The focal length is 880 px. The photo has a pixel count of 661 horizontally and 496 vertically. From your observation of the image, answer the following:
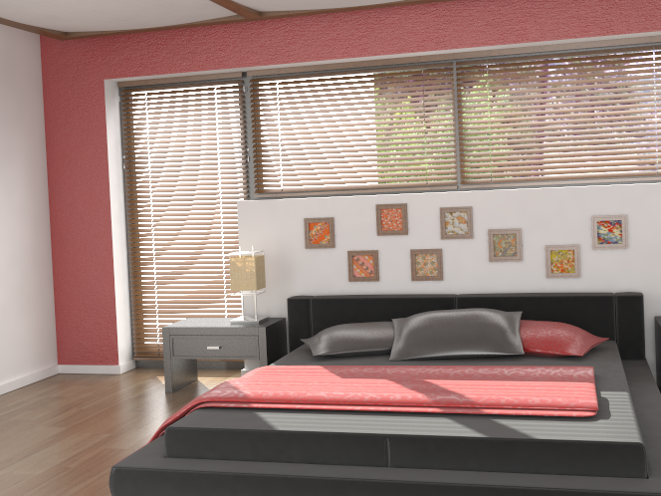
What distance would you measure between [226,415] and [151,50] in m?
3.24

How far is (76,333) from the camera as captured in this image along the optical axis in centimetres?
641

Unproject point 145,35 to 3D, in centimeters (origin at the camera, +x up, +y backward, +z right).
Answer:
(148, -610, -129)

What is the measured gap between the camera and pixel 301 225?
19.0 ft

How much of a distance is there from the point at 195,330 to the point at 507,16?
276 cm

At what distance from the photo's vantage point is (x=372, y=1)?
519 centimetres

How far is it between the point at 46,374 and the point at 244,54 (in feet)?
8.74

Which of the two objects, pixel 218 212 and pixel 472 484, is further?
pixel 218 212

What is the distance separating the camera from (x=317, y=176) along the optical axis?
6.05 metres

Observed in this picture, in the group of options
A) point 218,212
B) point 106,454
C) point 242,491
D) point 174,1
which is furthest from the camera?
point 218,212

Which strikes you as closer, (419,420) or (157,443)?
(419,420)

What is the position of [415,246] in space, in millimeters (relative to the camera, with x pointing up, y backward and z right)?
(10, -5603, 539)

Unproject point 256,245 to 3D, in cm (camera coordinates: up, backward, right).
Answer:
(2, -589, -50)

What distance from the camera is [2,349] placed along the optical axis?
19.2ft

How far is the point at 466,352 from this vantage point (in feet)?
15.4

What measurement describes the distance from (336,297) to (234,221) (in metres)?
1.08

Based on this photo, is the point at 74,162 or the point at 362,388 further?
the point at 74,162

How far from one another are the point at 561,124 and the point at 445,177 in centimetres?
81

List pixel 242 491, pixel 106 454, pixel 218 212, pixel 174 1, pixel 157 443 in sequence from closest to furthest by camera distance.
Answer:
pixel 242 491
pixel 157 443
pixel 106 454
pixel 174 1
pixel 218 212

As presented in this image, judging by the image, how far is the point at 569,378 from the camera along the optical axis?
4048 mm

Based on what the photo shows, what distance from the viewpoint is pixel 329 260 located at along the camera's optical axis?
576 centimetres

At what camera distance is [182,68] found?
6.04 m

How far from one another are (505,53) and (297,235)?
1.78 metres
